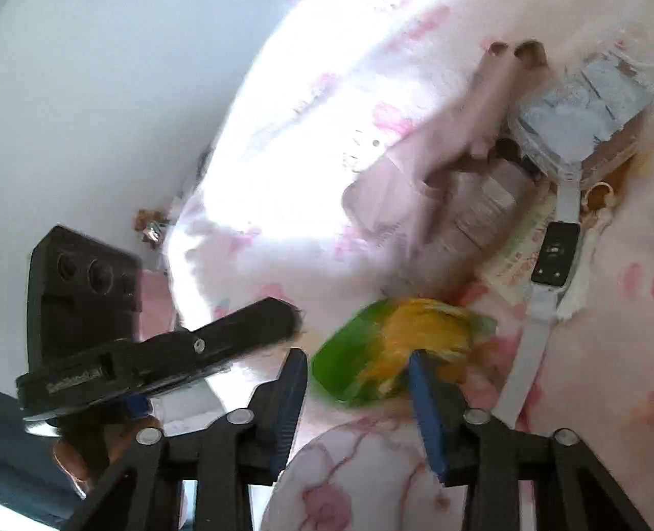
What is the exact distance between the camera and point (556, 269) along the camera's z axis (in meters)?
0.122

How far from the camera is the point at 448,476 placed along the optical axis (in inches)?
2.38

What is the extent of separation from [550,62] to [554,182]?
0.303 ft

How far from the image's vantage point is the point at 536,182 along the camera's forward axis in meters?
0.142

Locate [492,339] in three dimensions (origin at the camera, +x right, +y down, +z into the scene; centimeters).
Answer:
(8.7, 3.9, 14.6)

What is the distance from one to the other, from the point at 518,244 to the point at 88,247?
0.231 meters

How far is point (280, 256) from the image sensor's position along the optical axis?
31.3 centimetres

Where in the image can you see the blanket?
(640, 334)

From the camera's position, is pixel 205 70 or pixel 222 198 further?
pixel 205 70

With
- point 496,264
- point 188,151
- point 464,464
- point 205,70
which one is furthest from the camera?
point 188,151

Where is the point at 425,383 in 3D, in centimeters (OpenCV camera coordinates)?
(3.1, 3.7, 9.1)

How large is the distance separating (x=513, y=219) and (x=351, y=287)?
0.128 meters

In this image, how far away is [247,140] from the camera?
44.7 centimetres

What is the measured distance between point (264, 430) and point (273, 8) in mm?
2118

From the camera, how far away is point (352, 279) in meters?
0.238

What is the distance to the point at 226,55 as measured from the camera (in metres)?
1.505

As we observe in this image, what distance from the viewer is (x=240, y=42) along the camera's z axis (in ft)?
4.874

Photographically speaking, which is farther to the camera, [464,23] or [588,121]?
[464,23]
